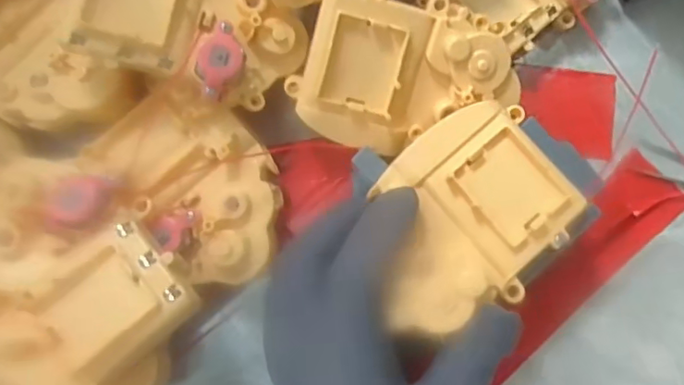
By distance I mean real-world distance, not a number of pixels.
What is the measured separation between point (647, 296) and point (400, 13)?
7.52 inches

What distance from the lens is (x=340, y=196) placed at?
0.291 meters

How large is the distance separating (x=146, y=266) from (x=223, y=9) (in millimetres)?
114

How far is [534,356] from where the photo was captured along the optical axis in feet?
0.922

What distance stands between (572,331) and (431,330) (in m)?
0.103

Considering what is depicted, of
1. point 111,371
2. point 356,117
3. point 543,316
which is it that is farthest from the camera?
point 543,316

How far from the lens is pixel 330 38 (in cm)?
23.7

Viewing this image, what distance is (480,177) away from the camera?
22.9 centimetres

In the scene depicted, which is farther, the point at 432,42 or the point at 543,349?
the point at 543,349

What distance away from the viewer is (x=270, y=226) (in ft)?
0.867

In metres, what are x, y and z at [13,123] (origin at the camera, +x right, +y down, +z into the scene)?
(-0.153, -0.033, 0.276)

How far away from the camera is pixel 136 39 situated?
0.232m

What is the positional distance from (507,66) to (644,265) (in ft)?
0.426

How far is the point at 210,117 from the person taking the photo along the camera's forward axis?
25.9cm

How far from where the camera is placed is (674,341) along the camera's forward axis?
0.918 ft

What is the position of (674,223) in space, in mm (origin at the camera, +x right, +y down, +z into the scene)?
(175, 16, 283)

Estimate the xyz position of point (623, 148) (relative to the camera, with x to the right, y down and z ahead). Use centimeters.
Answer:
(15.0, -2.3, 28.7)

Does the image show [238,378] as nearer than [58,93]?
No

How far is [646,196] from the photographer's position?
28.3 centimetres

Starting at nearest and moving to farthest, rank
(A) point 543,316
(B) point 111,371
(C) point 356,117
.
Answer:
(B) point 111,371 → (C) point 356,117 → (A) point 543,316

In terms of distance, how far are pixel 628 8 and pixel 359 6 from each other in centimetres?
16.3

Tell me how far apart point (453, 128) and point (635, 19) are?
14.3 centimetres

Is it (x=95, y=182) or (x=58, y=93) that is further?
(x=58, y=93)
